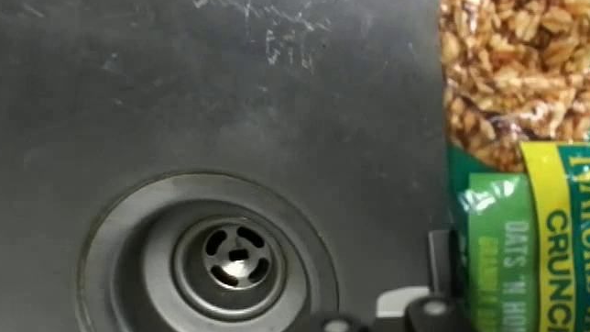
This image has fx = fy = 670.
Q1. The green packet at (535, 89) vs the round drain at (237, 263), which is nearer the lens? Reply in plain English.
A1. Looks like the green packet.

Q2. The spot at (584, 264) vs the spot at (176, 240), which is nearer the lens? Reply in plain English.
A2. Looks like the spot at (584, 264).

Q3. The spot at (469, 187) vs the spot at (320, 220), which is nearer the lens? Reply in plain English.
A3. Looks like the spot at (469, 187).

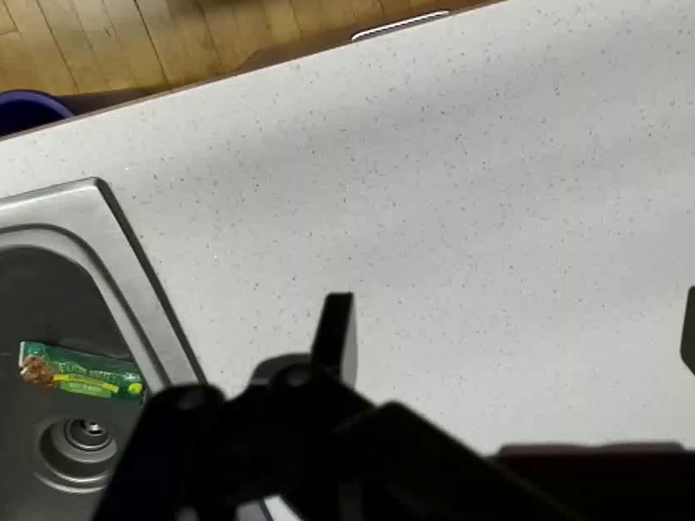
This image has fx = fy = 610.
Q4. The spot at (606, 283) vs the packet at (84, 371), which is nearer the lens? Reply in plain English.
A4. Looks like the spot at (606, 283).

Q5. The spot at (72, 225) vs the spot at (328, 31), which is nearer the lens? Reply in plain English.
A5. Looks like the spot at (72, 225).

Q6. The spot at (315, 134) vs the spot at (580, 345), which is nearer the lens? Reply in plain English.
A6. Looks like the spot at (315, 134).

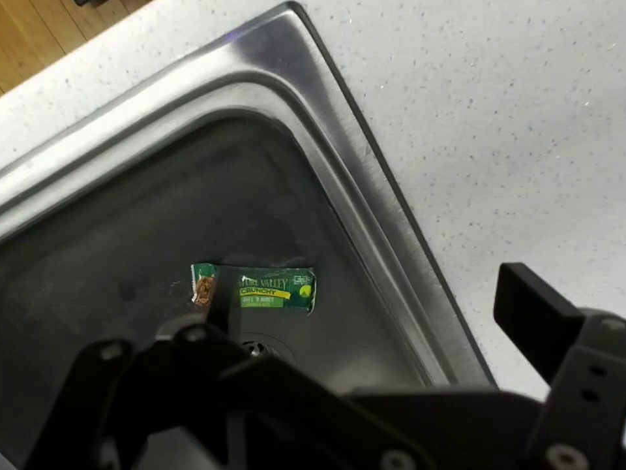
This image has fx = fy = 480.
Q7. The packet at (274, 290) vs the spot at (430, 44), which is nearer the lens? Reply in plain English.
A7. Looks like the spot at (430, 44).

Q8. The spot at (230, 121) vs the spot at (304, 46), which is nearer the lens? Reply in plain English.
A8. Looks like the spot at (304, 46).

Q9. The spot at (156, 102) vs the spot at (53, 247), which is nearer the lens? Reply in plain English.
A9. Looks like the spot at (156, 102).

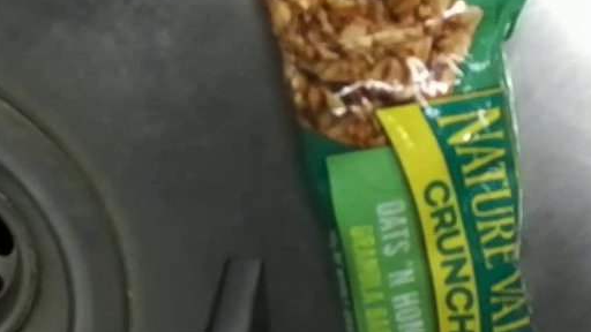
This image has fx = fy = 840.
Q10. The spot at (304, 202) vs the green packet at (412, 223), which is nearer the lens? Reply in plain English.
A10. Looks like the green packet at (412, 223).

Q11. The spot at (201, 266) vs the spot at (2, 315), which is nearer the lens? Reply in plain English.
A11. Looks like the spot at (201, 266).

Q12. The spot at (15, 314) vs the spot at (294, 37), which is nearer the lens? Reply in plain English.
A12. Looks like the spot at (294, 37).

